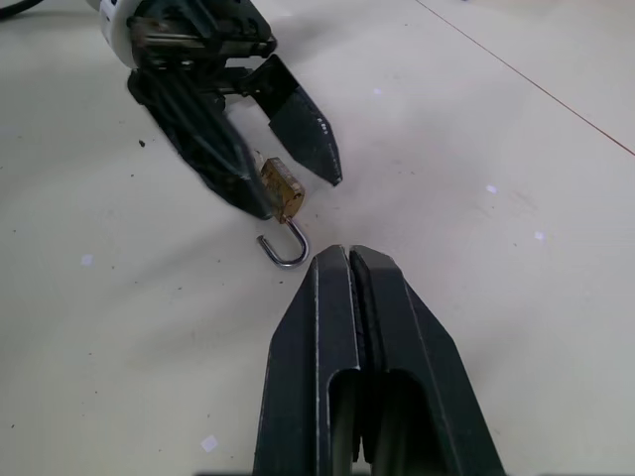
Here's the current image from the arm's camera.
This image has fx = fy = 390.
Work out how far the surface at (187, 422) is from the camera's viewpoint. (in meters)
0.140
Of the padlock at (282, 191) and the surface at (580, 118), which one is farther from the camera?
surface at (580, 118)
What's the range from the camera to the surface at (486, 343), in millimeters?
165
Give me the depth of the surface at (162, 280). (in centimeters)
16.8
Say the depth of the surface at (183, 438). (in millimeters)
138
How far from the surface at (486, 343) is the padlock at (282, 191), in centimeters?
11.2
